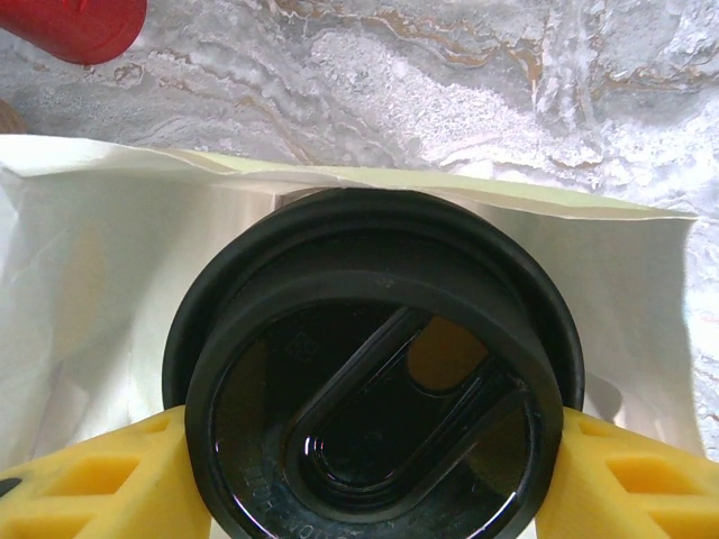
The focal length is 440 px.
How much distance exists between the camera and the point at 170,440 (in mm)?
76

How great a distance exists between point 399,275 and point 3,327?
0.237 m

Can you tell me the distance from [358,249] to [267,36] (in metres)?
0.295

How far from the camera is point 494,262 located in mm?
87

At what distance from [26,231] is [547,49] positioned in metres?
0.343

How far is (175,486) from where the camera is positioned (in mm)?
75

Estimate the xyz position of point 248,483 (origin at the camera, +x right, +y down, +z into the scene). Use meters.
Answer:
(-0.022, 0.040, 0.083)

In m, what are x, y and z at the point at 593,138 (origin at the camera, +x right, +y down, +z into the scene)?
(0.170, -0.098, 0.324)

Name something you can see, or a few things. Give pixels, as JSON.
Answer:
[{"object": "paper bag", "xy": [114, 292]}]

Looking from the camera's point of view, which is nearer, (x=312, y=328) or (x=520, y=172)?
(x=312, y=328)

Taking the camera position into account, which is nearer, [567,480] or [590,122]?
[567,480]

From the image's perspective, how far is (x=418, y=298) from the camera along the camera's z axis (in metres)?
0.070

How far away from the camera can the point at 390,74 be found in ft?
1.041

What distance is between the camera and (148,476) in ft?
0.217

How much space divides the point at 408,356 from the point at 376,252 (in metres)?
0.020

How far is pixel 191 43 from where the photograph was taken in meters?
0.313

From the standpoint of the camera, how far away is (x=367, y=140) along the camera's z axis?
323mm
